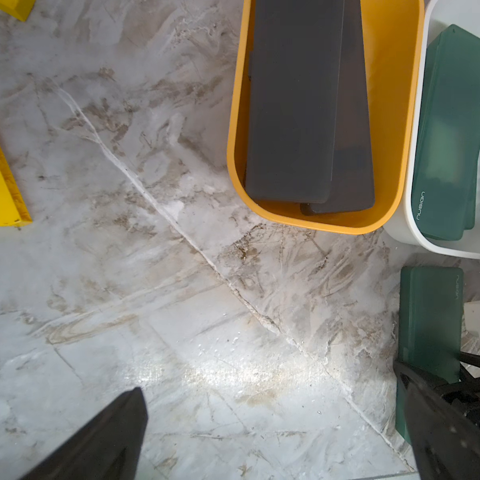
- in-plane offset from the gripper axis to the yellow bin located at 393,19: Right: 119 mm; up: 160 mm.
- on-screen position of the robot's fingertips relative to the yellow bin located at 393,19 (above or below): Below.
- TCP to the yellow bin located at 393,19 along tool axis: 279 mm.
